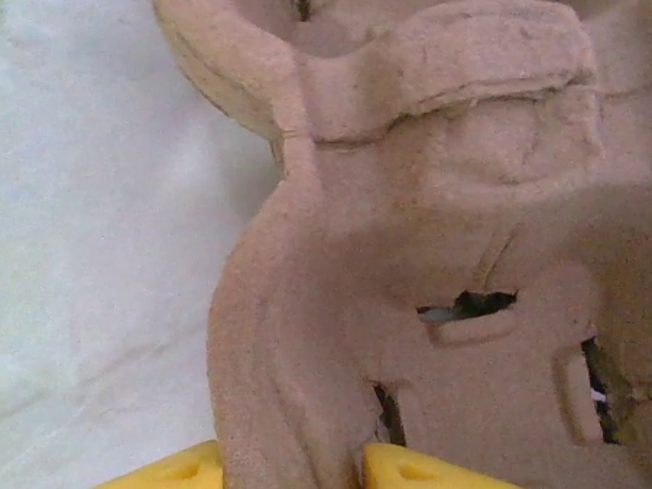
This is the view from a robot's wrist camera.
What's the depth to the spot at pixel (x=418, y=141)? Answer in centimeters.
Around 9.0 cm.
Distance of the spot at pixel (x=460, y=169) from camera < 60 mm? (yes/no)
No
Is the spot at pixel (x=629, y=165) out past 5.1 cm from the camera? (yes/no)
Yes
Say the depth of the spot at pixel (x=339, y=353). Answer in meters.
About 0.104 m from the camera.
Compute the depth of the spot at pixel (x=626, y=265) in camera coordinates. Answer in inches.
The camera is 4.5 in from the spot at pixel (x=626, y=265).
